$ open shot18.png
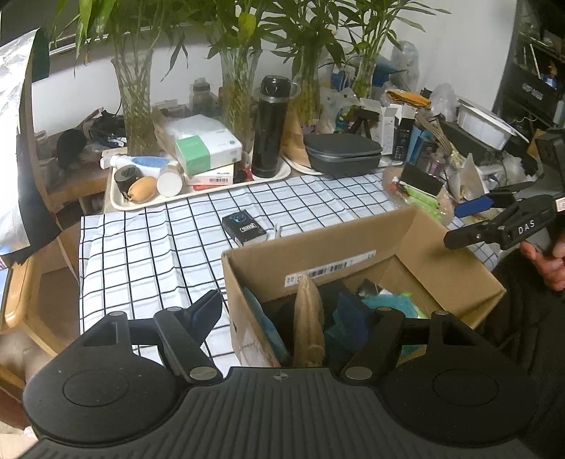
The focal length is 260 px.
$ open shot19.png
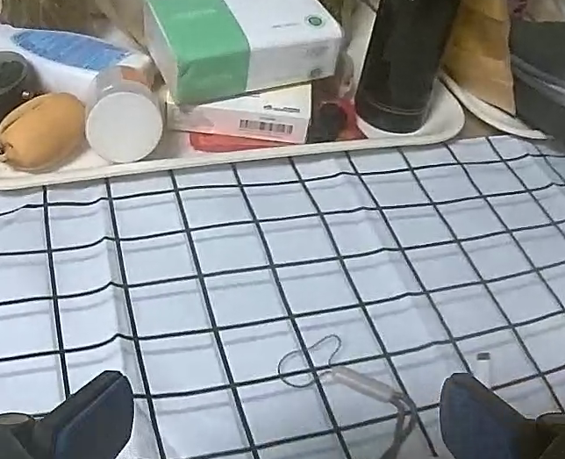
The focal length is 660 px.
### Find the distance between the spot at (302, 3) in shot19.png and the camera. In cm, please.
48.8

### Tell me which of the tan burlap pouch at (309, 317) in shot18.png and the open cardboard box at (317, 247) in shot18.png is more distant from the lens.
open cardboard box

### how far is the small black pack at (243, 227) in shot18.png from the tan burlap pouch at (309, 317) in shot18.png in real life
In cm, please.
25.8

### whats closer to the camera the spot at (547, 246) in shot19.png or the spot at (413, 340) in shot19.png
spot at (413, 340) in shot19.png

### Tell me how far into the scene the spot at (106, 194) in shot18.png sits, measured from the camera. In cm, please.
50.6

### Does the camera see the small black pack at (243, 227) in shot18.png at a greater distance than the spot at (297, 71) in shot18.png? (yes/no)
No

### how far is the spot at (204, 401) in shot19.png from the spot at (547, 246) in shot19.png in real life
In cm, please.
28.4

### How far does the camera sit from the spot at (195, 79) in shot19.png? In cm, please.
45.5

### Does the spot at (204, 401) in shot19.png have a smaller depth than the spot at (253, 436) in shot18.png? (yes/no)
No

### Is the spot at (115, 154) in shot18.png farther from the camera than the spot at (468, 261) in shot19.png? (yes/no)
Yes

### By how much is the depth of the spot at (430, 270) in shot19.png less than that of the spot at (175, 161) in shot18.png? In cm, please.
12.0

